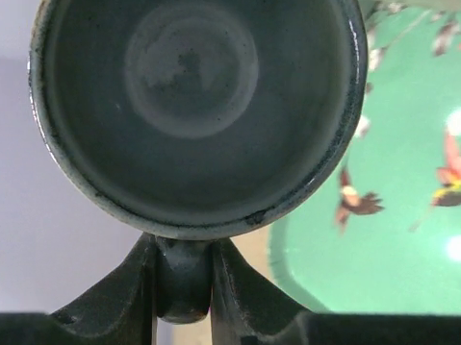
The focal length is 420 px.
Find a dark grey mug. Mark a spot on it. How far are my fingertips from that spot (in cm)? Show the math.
Where the fingertips would meet: at (185, 237), depth ≈ 15.0 cm
Dark grey mug: at (197, 56), depth ≈ 11.1 cm
Forward = object depth − fingertip depth = 11.1 − 15.0 = -3.9 cm
Right of the fingertips ≈ 0.4 cm
Down from the fingertips ≈ -5.2 cm
Straight-line distance = √(forward² + right² + down²) = √((-3.9)² + 0.4² + (-5.2)²) = 6.5 cm
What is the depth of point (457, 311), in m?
0.251
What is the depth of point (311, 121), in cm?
10.6
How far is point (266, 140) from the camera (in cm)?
11.2
